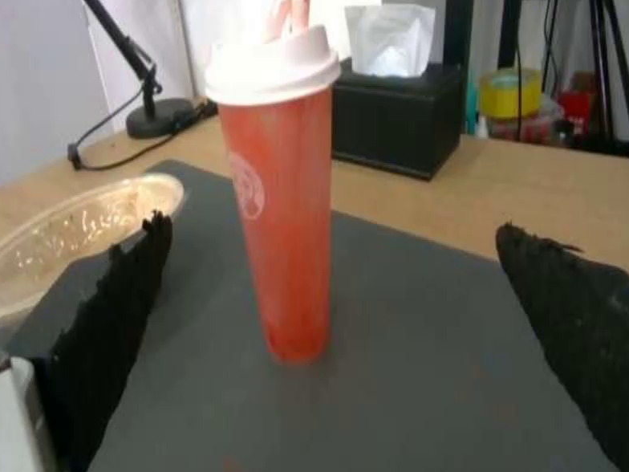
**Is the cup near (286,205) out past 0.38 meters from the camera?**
No.

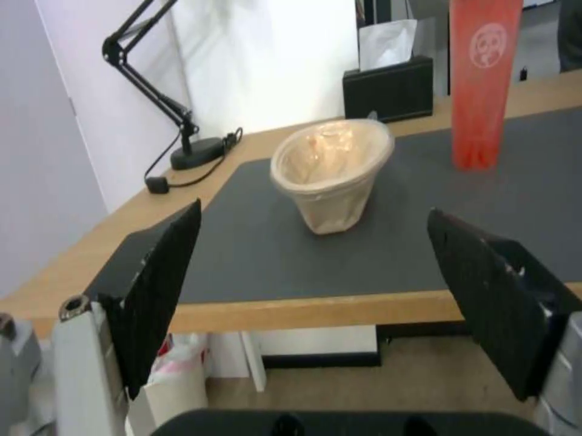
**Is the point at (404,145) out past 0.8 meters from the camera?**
No.

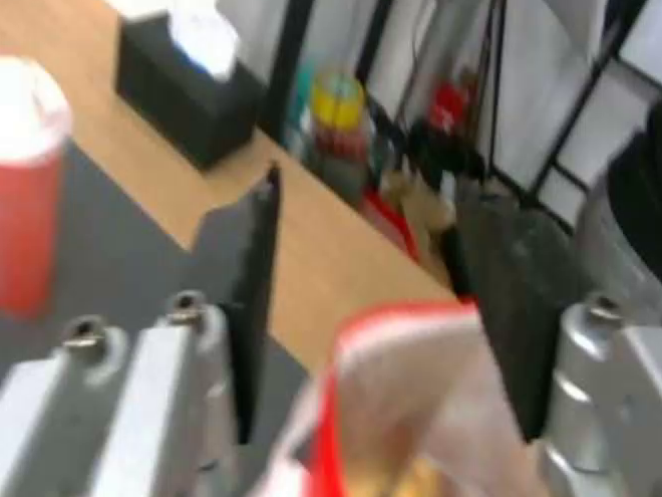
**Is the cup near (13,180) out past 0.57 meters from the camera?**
No.

